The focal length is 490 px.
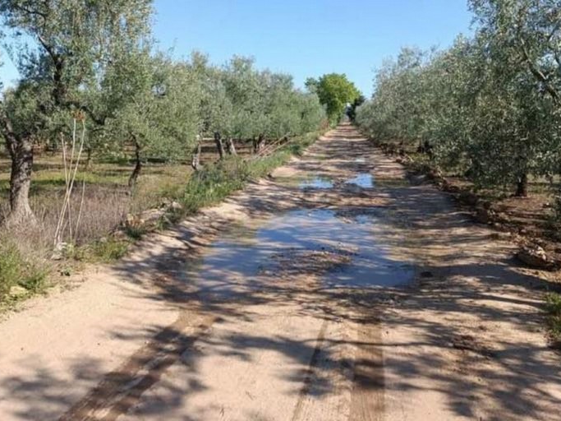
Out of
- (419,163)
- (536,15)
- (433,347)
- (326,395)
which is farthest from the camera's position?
(419,163)

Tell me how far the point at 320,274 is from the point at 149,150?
34.4ft

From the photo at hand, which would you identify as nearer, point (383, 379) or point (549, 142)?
point (383, 379)

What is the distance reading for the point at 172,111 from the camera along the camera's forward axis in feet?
57.1

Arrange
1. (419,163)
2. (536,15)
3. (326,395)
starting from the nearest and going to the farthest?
(326,395)
(536,15)
(419,163)

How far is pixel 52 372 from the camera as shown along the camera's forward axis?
201 inches

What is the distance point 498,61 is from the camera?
37.8 feet

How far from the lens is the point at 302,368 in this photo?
5414 mm

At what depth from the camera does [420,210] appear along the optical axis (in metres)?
16.6

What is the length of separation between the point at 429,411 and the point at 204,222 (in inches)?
386

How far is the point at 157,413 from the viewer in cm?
446

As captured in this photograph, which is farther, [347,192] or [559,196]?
[347,192]

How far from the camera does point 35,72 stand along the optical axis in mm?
13545

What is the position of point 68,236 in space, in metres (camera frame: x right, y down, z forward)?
(-4.04, 0.49, 9.50)

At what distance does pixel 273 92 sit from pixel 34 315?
37137 millimetres

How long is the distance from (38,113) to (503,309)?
11.8 meters

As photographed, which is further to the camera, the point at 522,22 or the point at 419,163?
the point at 419,163

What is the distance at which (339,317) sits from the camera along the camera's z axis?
7032 mm

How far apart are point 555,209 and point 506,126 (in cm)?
557

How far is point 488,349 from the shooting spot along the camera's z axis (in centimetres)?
591

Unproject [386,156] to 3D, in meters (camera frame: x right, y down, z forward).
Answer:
(8.49, -4.31, 39.37)

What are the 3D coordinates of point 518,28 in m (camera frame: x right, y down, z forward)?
(5.30, -4.05, 10.88)

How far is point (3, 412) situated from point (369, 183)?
2116 centimetres
